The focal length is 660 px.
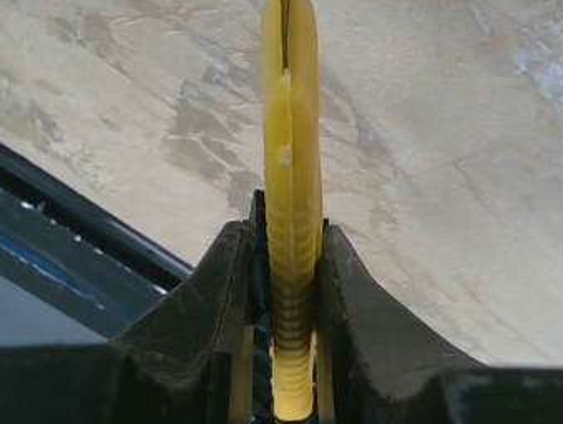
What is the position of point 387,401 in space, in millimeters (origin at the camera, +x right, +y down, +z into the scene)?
(7, 13, 46)

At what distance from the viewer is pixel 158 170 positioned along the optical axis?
295 mm

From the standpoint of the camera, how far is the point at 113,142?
0.951 ft

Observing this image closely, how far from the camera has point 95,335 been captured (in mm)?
476

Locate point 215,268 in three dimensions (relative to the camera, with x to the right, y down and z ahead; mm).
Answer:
(-11, 9, 111)

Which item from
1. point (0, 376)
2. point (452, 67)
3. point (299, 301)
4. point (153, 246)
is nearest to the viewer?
point (0, 376)

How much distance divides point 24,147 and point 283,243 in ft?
0.81

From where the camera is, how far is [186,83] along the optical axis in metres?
0.24

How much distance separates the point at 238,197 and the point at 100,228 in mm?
114

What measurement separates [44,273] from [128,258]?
0.244ft

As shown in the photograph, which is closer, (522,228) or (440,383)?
(440,383)

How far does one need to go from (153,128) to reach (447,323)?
164mm

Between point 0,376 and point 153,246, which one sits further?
point 153,246

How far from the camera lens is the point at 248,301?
0.11 m

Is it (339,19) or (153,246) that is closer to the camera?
(339,19)

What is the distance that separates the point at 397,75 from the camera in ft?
0.67

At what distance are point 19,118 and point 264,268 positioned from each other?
22.2 centimetres

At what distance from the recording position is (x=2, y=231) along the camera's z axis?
15.84 inches

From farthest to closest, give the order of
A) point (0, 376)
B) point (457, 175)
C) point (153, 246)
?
1. point (153, 246)
2. point (457, 175)
3. point (0, 376)

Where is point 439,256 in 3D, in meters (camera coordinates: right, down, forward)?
(0.066, 0.018, 0.273)

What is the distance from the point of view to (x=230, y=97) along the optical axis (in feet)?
0.78

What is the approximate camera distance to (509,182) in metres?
0.22

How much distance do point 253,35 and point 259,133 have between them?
0.158 ft
